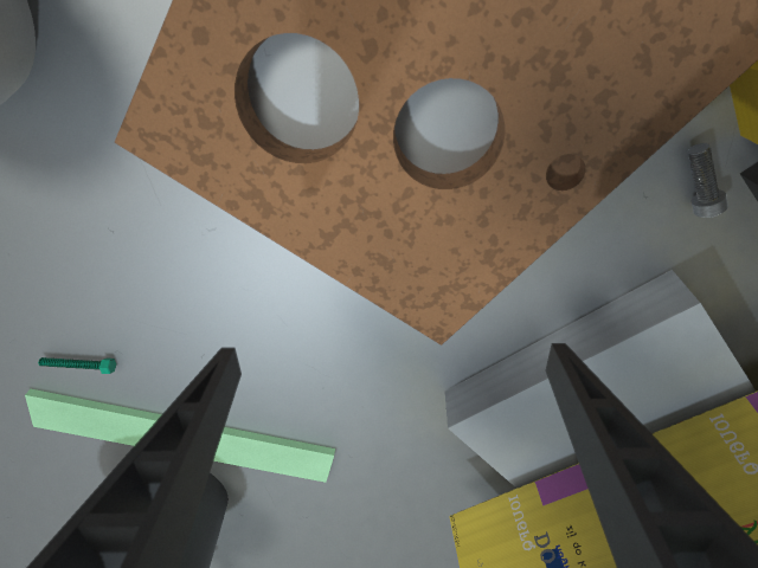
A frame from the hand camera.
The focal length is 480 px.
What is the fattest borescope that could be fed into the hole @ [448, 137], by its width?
Approximately 0.032 metres.

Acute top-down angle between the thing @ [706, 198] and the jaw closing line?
Approximately 62°.

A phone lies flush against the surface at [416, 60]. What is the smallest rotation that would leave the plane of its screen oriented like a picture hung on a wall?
Approximately 90°.

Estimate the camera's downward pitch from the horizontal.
Approximately 56°.

